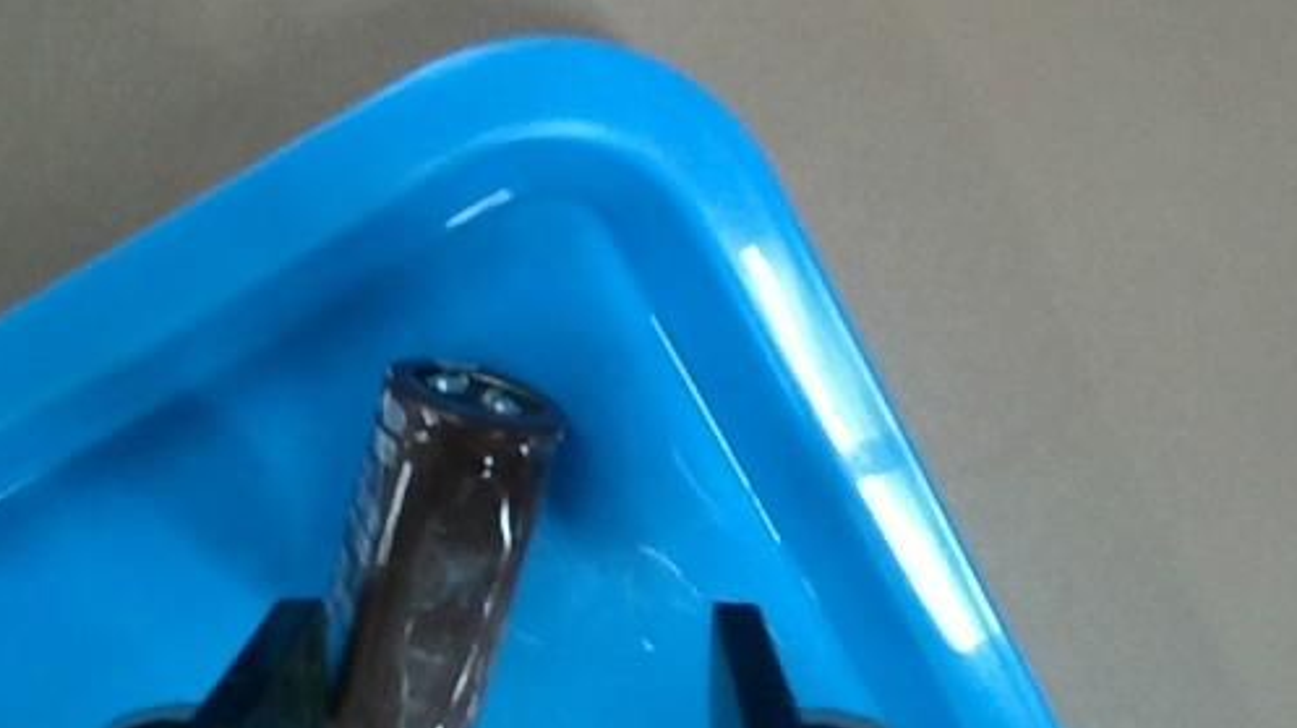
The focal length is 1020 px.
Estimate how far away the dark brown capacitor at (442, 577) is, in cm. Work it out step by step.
Actual size ≈ 2.7 cm
Endpoints: (343, 548), (509, 597)
Size in pixels = √((509 − 343)² + (597 − 548)²) = 173 px
Depth = focal length × actual size / size in pixels = 1020 × 2.7 / 173 = 15.9 cm
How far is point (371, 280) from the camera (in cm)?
16.5
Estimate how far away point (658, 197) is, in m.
0.143
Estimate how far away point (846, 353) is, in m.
0.146
